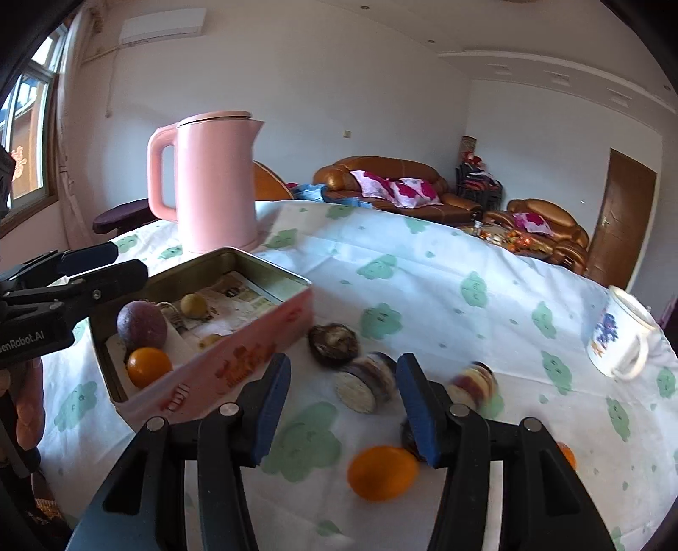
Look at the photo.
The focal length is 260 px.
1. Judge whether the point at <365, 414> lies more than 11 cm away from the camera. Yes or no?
Yes
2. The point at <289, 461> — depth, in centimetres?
13.8 cm
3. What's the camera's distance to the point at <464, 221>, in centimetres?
286.2 cm
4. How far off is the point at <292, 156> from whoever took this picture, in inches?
93.5 in
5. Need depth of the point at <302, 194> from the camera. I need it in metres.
1.392 m
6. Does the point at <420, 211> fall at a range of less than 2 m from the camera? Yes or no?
No
